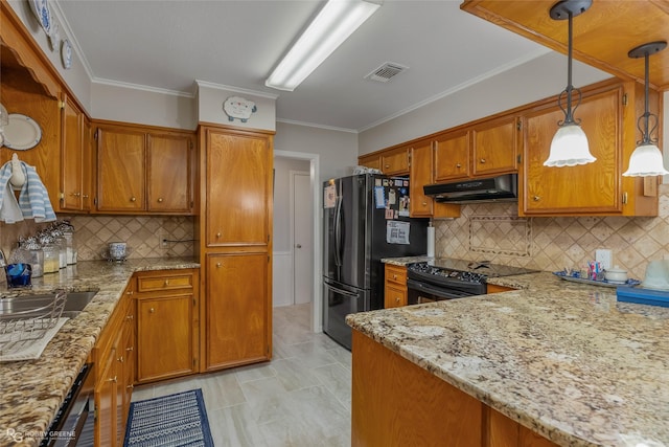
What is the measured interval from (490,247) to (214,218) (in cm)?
243

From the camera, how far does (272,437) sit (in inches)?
81.0

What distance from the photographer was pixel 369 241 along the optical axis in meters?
3.25

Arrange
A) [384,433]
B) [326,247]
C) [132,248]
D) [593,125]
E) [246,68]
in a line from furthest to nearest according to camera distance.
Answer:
1. [326,247]
2. [132,248]
3. [246,68]
4. [593,125]
5. [384,433]

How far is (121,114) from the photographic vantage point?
9.39 ft

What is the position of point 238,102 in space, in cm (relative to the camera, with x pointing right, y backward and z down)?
(-83, -293, -106)

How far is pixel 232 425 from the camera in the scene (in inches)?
85.4

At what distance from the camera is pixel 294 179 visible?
5.24 meters

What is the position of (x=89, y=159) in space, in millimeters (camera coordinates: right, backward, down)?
(-1964, -2691, -511)

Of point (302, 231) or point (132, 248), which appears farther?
point (302, 231)

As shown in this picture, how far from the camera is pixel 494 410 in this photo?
787mm

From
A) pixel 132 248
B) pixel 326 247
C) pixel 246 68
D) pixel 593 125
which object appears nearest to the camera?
pixel 593 125

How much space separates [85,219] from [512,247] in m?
3.68

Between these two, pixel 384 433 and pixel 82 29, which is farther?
pixel 82 29

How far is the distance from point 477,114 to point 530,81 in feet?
1.49

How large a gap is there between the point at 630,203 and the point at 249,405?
273 cm

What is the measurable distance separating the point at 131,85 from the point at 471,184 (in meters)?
2.97

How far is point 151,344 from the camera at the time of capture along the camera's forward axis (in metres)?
2.66

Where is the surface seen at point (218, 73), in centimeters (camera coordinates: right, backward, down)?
(-91, -266, -118)

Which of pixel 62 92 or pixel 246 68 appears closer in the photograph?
pixel 62 92

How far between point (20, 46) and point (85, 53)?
105 cm

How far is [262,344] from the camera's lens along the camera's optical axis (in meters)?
3.06

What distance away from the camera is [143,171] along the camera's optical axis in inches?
115
